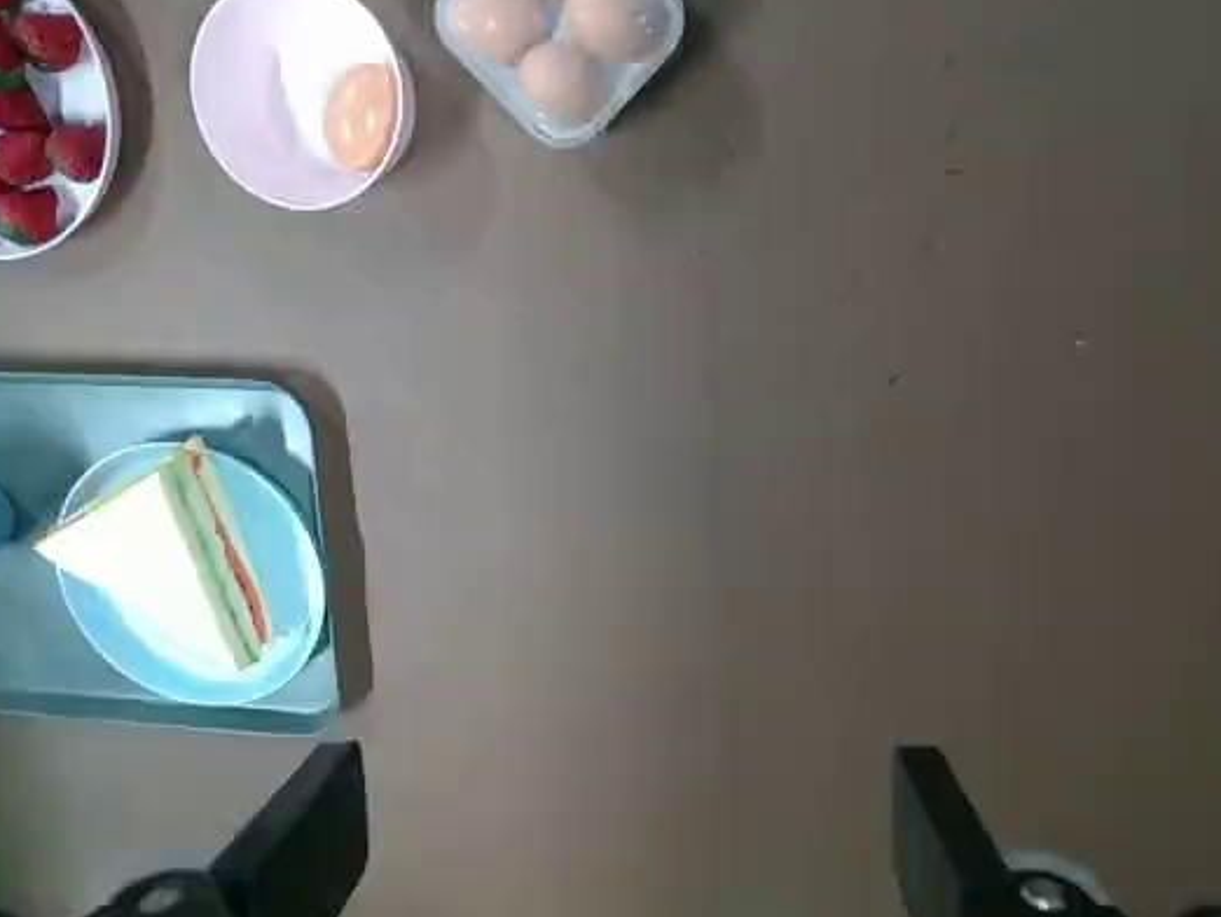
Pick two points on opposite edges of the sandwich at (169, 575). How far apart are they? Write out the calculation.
Real size ≈ 13.3 cm
Edges: (117, 491), (229, 670)
Size in pixels = √((229 − 117)² + (670 − 491)²) = 211 px
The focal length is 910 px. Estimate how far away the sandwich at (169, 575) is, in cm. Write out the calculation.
Depth = focal length × real size / size in pixels = 910 × 13.3 / 211 = 57.4 cm
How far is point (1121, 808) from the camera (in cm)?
57.8
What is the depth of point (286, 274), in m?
0.547
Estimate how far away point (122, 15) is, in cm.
51.6
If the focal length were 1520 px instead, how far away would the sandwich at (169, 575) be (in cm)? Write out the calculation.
Depth = focal length × real size / size in pixels = 1520 × 13.3 / 211 = 95.8 cm
